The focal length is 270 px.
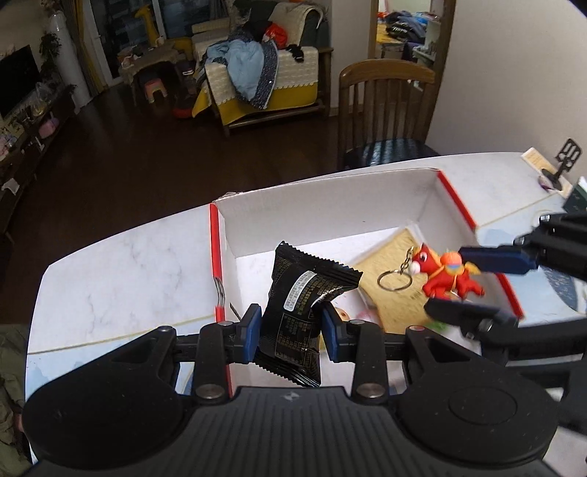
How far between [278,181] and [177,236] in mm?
1195

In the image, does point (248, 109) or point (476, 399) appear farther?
point (248, 109)

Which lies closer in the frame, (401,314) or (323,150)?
(401,314)

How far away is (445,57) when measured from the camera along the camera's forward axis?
0.758 metres

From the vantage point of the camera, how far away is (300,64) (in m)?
1.456

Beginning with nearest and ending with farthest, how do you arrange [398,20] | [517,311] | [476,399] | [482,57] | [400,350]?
[476,399] → [400,350] → [517,311] → [482,57] → [398,20]

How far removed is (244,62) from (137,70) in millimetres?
1819

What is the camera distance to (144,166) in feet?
5.751

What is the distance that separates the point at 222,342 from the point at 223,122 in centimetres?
182.7

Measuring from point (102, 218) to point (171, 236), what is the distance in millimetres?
1507

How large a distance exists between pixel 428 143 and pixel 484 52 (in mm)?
546

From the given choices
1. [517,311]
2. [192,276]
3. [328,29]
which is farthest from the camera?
[328,29]

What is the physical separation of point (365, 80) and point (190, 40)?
3.534 metres

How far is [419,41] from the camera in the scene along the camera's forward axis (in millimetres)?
2272

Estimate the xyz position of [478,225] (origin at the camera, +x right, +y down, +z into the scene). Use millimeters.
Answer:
(319, -31, 386)

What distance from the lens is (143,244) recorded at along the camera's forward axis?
0.394 metres

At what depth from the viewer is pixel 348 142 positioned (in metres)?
1.035

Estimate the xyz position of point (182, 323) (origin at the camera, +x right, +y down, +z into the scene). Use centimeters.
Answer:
(-13.8, 10.1, 32.0)

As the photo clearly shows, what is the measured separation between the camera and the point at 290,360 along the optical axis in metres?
0.137

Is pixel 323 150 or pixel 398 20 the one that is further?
pixel 398 20

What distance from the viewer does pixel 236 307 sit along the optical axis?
0.922ft

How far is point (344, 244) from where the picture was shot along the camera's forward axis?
37.4 centimetres

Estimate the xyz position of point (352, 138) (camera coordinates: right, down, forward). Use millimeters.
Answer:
(251, -424, 1037)
